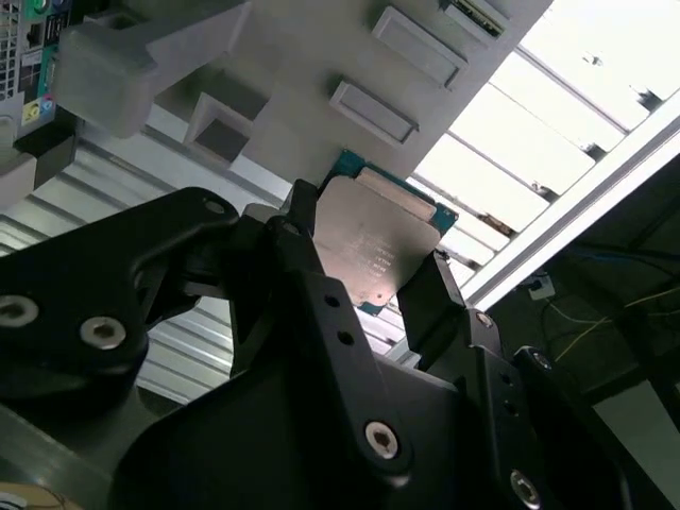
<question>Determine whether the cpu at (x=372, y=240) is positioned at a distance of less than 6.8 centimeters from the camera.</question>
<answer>no</answer>
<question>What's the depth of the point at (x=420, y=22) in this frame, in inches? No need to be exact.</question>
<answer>around 9 inches</answer>
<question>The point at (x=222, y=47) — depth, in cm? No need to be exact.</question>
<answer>around 24 centimeters</answer>
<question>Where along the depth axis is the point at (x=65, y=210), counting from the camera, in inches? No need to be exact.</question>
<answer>around 14 inches</answer>
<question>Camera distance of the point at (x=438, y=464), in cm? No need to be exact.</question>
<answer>around 7 centimeters</answer>
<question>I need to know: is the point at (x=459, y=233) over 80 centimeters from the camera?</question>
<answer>no</answer>
